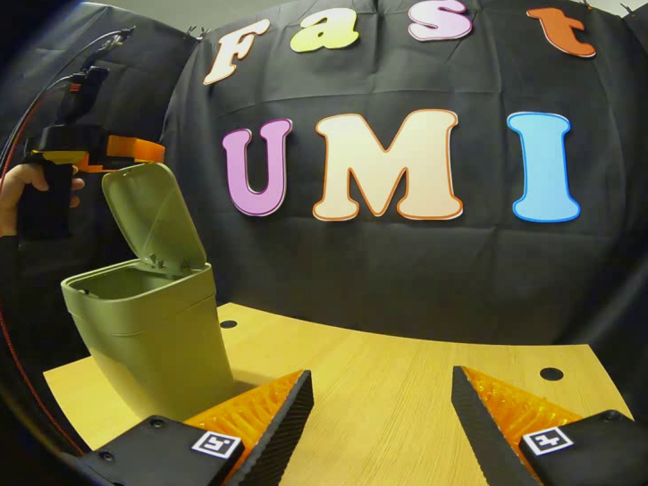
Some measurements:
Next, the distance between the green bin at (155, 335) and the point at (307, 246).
Roughly 21.9 inches in a straight line.

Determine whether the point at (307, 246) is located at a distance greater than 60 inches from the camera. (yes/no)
No.

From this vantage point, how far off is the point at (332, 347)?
It's 26.7 inches away.

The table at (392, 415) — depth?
That's 16.3 inches.

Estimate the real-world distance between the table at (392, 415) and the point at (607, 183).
Around 30.4 inches, point to point.

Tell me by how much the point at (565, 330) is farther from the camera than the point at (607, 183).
Just about 3.7 inches.

